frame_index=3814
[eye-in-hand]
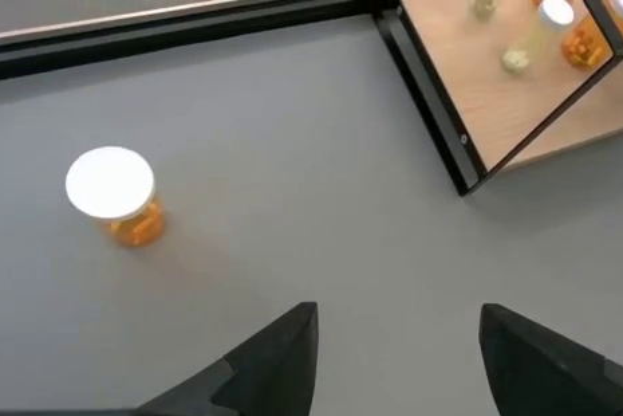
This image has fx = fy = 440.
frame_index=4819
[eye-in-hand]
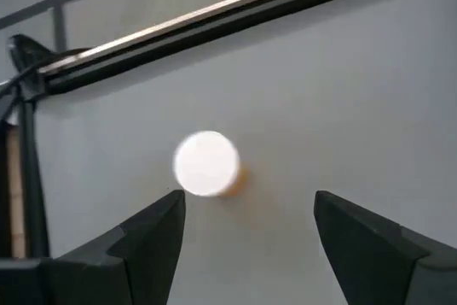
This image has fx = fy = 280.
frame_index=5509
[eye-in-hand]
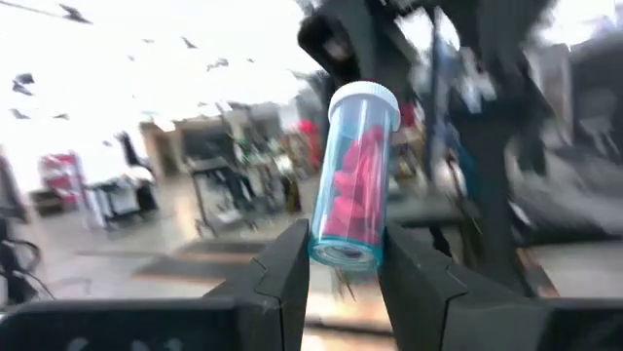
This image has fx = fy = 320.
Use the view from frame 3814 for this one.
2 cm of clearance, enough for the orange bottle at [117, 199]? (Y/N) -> N
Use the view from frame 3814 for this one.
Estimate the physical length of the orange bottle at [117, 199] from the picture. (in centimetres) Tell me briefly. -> About 7.4 cm, I think.
